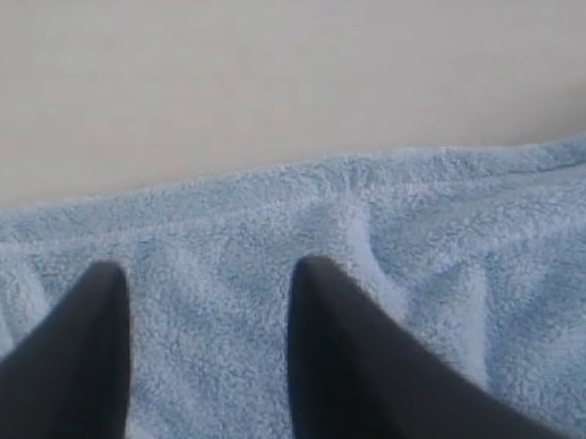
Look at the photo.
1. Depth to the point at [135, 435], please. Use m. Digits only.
0.336
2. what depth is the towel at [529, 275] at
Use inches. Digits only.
15.2
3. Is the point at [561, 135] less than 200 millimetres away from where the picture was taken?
No.
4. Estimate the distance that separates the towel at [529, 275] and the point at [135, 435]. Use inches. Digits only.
7.7
